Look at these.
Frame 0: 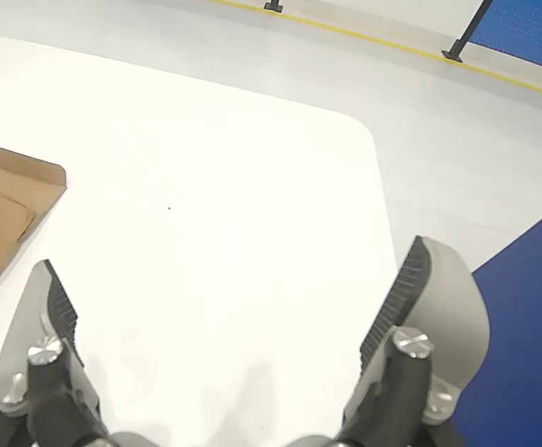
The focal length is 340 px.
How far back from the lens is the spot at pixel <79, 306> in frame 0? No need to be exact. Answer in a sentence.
Along the camera's viewing axis, the spot at pixel <79, 306> in frame 0 is 0.23 m out.
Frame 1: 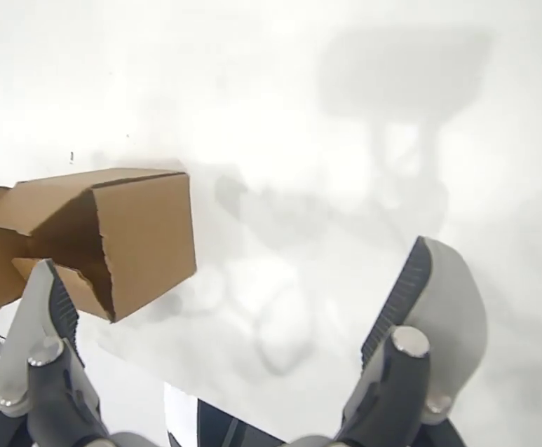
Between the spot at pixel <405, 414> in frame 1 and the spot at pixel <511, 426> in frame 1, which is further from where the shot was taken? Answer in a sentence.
As for the spot at pixel <511, 426> in frame 1 and the spot at pixel <405, 414> in frame 1, the farther away is the spot at pixel <511, 426> in frame 1.
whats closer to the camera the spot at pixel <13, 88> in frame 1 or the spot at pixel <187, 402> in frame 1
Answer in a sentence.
Of the spot at pixel <13, 88> in frame 1 and the spot at pixel <187, 402> in frame 1, the lower depth value goes to the spot at pixel <13, 88> in frame 1.
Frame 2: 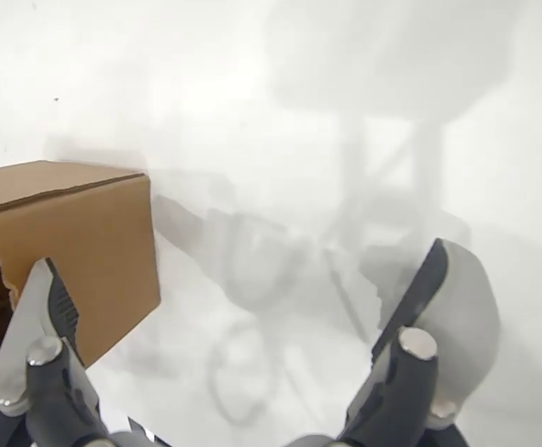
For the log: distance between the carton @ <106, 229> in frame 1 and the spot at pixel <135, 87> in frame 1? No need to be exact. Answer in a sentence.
distance from the carton @ <106, 229> in frame 1 to the spot at pixel <135, 87> in frame 1 is roughly 0.12 m
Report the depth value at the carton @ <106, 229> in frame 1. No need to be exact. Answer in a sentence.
Along the camera's viewing axis, the carton @ <106, 229> in frame 1 is 0.17 m out.
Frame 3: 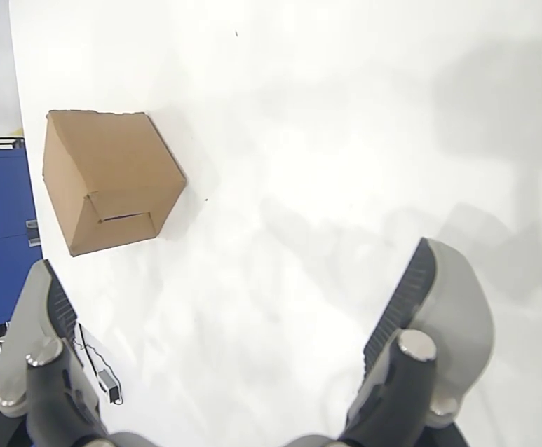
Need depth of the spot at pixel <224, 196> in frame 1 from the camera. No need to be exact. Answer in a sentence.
The distance between the lens and the spot at pixel <224, 196> in frame 1 is 0.23 m.
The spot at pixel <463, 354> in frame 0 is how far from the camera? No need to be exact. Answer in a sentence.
The depth at the spot at pixel <463, 354> in frame 0 is 0.09 m.
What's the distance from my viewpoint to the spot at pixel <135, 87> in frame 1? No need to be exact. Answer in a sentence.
The distance from the camera to the spot at pixel <135, 87> in frame 1 is 0.24 m.
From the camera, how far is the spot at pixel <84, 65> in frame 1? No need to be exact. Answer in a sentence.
The distance between the lens and the spot at pixel <84, 65> in frame 1 is 0.25 m.
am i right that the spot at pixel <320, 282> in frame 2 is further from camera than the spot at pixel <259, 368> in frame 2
no
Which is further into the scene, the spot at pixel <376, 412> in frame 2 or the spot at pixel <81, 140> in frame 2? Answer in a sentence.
Looking at the spot at pixel <376, 412> in frame 2 and the spot at pixel <81, 140> in frame 2, the one further back is the spot at pixel <81, 140> in frame 2.
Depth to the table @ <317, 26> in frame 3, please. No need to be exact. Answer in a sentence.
The depth at the table @ <317, 26> in frame 3 is 0.18 m.
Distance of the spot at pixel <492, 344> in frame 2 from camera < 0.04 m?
no
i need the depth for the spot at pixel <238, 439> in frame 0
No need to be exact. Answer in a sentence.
In camera coordinates, the spot at pixel <238, 439> in frame 0 has a depth of 0.21 m.
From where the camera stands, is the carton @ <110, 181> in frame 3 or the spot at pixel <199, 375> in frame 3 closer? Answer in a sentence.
From the camera's viewpoint, the closer of the carton @ <110, 181> in frame 3 and the spot at pixel <199, 375> in frame 3 is the carton @ <110, 181> in frame 3.
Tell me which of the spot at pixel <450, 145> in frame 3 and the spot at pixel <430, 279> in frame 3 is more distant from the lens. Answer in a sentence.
Of the two, the spot at pixel <450, 145> in frame 3 and the spot at pixel <430, 279> in frame 3, the farther is the spot at pixel <450, 145> in frame 3.
